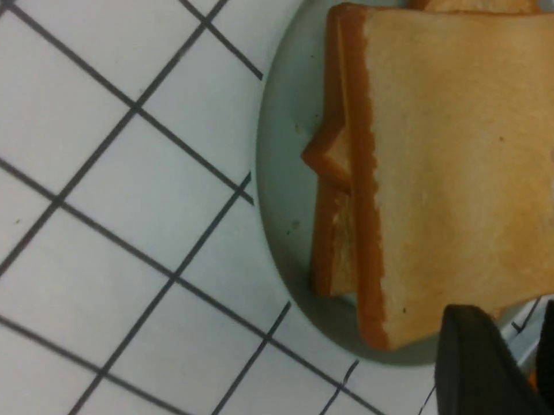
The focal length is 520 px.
Give me the range from the camera to the surface at <375, 319>.
A. 0.05 meters
B. 0.03 meters
C. 0.18 meters
D. 0.10 meters
C
What depth does the camera see the surface at <486, 240> at?
A. 0.43 meters
B. 0.09 meters
C. 0.04 meters
D. 0.20 meters
D
depth of the surface at <161, 367>
A. 0.20 meters
B. 0.12 meters
C. 0.04 meters
D. 0.07 meters
A
dist the surface at <380, 305> to the surface at <161, 367>?
A. 0.08 meters
B. 0.14 meters
A
camera to the surface at <78, 65> distance pls
A. 0.31 meters
B. 0.17 meters
B
Give the 3D distance separating the surface at <311, 374> and the surface at <437, 323>.
A. 0.07 meters
B. 0.05 meters
A
Can you estimate how far the surface at <486, 240> is from the surface at <78, 65>?
A. 0.55 meters
B. 0.16 meters
C. 1.04 meters
D. 0.29 meters
B
